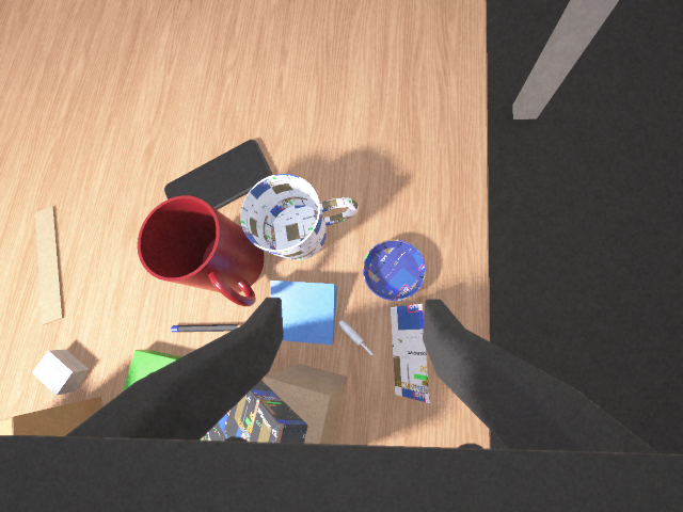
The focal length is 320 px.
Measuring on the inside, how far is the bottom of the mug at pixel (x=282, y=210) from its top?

Roughly 2.6 inches.

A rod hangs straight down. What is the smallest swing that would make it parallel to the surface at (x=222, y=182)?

Roughly 90°.

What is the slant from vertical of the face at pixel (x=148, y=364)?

Roughly 90°.

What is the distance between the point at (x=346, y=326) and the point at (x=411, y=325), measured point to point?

Roughly 2.8 inches.

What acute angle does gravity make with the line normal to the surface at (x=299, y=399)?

Roughly 0°.

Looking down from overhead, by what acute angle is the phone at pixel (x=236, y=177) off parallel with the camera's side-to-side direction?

Roughly 27°.

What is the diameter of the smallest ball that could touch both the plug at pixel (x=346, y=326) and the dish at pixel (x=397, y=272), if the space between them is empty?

Roughly 1.8 inches.

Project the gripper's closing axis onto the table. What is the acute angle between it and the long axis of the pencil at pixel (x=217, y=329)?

Roughly 2°.

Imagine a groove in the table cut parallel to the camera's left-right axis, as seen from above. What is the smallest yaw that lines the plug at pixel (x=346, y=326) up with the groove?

Roughly 45°.

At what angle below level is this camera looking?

Roughly 75°.

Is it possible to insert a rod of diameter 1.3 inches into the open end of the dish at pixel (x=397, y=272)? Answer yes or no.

Yes.

